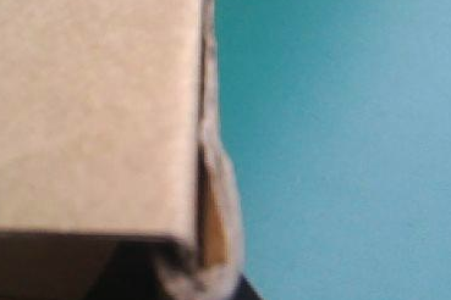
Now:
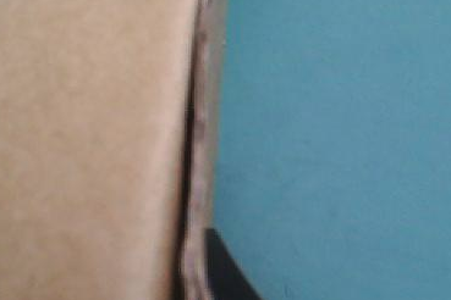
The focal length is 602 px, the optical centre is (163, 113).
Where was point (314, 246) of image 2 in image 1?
out of view
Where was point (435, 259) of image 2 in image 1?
out of view
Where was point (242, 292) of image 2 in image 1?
on the gripper
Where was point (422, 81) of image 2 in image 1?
out of view
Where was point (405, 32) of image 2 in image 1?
out of view
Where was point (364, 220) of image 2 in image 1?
out of view
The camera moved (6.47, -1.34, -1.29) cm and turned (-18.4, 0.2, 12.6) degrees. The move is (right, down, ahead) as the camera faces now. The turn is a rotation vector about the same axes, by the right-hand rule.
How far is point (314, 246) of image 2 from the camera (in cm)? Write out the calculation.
Match in image 1: out of view, so can't triangulate
Depth ≈ 25.2 cm
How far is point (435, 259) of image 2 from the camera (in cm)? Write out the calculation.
Match in image 1: out of view, so can't triangulate
Depth ≈ 24.6 cm
